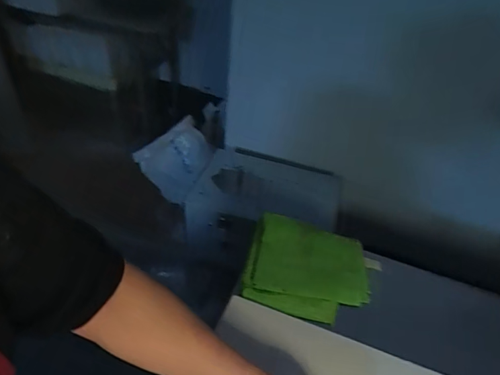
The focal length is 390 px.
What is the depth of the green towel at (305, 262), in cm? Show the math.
Opposite edges: (249, 252), (370, 293)
Physical span ≈ 22.7 cm
Span in the image = √((370 - 249)² + (293 - 252)²) = 128 px
Distance = focal length × physical span / span in the image = 390 × 22.7 / 128 = 69.2 cm
